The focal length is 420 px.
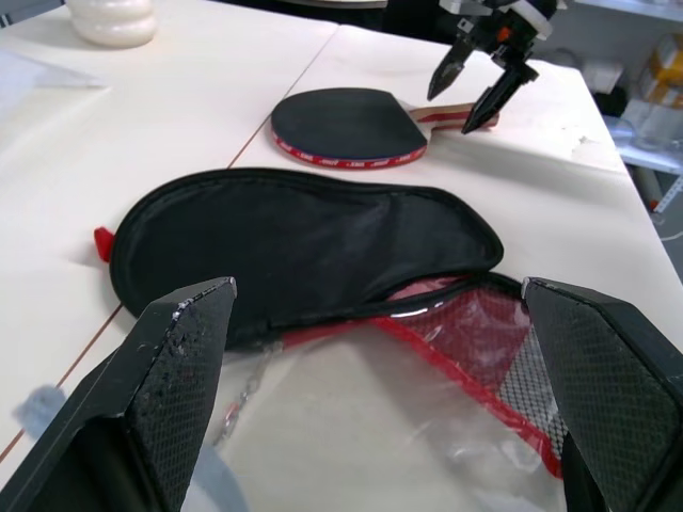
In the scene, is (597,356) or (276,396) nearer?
(597,356)

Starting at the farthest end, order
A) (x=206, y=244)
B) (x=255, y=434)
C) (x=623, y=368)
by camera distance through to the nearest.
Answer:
(x=206, y=244) > (x=255, y=434) > (x=623, y=368)

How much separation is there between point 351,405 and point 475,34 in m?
0.368

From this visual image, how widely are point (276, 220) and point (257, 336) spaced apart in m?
0.112

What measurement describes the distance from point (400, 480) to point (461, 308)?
0.374 ft

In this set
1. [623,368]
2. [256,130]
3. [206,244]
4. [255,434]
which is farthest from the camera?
[256,130]

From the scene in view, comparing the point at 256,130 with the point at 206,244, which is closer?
the point at 206,244

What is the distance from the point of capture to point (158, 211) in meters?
0.313

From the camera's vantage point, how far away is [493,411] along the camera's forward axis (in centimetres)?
20.0

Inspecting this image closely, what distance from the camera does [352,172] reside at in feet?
1.281

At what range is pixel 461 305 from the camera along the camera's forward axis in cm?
27.6

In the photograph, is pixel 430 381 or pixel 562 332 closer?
pixel 562 332

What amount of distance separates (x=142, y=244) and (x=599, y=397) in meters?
0.284

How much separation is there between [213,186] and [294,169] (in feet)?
0.253

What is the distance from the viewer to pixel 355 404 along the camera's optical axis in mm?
229

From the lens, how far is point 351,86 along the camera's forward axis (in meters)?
0.523

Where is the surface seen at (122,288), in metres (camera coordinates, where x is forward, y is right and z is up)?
(0.256, -0.134, -0.019)

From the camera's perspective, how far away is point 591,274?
327 millimetres

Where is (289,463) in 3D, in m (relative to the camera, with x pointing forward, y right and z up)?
(0.203, -0.025, -0.100)

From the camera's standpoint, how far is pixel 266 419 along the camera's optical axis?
0.713 ft

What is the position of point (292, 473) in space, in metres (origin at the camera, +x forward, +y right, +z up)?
(0.200, -0.023, -0.104)

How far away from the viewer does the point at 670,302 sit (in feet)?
1.040

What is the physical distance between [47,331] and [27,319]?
0.055ft
